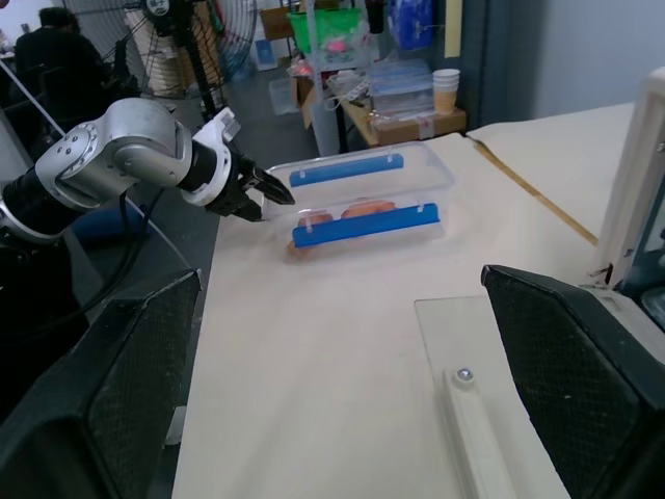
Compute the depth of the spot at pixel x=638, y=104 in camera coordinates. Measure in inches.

9.8 in

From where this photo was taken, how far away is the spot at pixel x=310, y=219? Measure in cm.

40.8 cm

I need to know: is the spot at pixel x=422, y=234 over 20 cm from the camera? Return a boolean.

True

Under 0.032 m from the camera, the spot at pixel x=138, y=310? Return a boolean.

False

